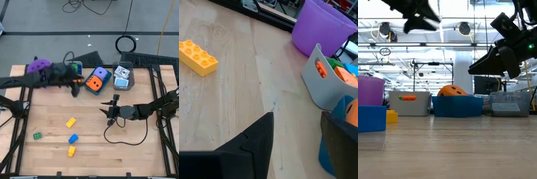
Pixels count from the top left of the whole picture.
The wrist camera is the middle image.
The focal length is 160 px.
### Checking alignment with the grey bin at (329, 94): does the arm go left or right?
Right

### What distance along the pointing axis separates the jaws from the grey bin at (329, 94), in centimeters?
19.3 centimeters

